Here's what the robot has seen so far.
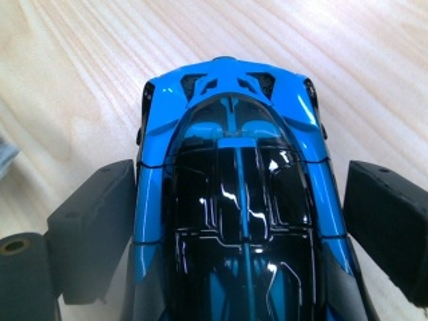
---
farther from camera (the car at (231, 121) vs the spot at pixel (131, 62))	the spot at pixel (131, 62)
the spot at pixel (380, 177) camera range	0.08 metres
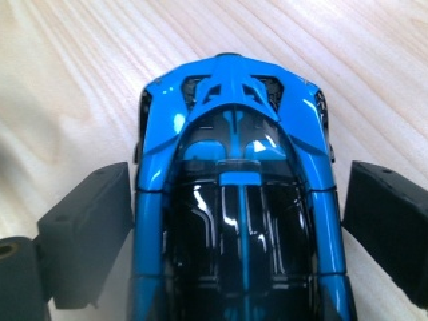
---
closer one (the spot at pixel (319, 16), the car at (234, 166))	the car at (234, 166)
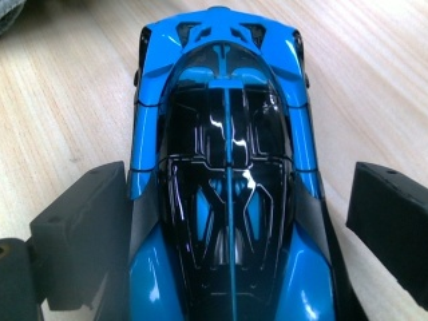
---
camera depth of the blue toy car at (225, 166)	0.07 metres
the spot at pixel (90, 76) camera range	0.14 metres
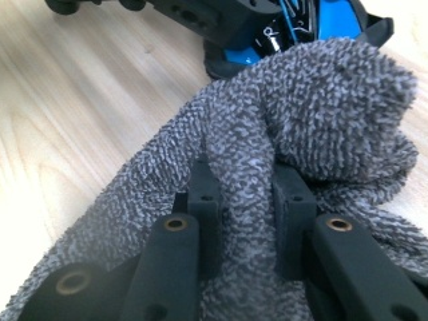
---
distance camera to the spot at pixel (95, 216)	0.09 metres
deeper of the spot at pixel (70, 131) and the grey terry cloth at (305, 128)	the spot at pixel (70, 131)
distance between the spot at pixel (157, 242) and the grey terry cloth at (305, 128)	0.05 metres
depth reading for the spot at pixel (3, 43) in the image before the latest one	0.15 metres
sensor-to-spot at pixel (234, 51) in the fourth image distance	0.11 metres
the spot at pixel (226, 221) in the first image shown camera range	0.07 metres
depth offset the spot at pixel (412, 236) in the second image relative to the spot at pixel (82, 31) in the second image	-0.08 metres
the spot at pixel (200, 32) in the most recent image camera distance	0.11 metres
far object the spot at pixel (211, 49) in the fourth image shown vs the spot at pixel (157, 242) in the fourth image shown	the spot at pixel (211, 49) in the fourth image shown
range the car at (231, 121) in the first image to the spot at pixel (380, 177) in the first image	0.04 metres
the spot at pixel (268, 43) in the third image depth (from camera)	0.11 metres
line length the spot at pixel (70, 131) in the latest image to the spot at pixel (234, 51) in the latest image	0.09 metres
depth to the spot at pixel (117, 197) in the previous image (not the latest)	0.08 metres
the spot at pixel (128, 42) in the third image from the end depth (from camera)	0.15 metres
